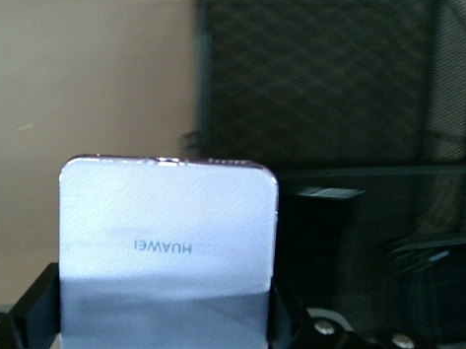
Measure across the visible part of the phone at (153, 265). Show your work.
Real size ≈ 7.7 cm
Edges: (59, 264), (272, 267)
Apparent size = sqrt((272 - 59)^2 + (267 - 264)^2) = 213 px
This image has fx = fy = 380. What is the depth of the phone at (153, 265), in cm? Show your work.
Distance from the camera = focal length * real size / apparent size = 380 * 7.7 / 213 = 13.7 cm
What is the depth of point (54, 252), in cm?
39.8
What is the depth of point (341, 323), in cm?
11.1
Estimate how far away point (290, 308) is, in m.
0.12
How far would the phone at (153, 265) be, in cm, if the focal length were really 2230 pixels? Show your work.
Distance from the camera = focal length * real size / apparent size = 2230 * 7.7 / 213 = 80.6 cm
